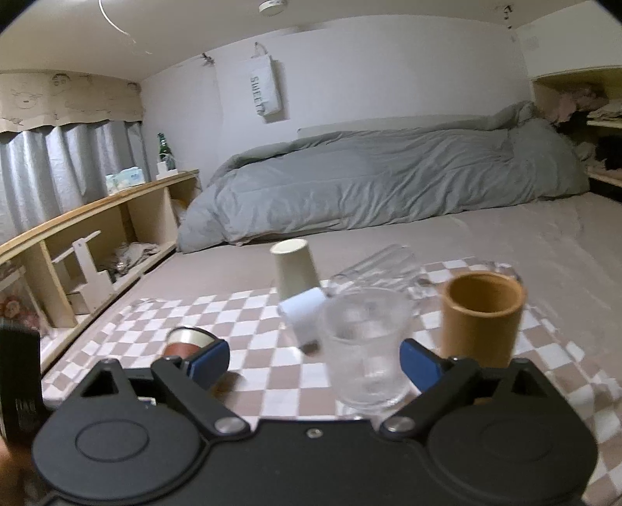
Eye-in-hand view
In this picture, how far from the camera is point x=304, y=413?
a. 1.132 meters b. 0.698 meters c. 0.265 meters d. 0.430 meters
c
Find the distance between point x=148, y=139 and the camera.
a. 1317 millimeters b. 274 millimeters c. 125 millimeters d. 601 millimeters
a
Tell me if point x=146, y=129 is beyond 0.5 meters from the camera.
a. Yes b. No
a
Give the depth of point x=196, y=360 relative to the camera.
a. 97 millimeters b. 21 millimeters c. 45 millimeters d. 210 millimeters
a
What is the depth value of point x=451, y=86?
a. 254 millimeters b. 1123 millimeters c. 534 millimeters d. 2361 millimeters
b
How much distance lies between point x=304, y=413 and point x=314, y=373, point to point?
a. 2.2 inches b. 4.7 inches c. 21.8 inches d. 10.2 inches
a
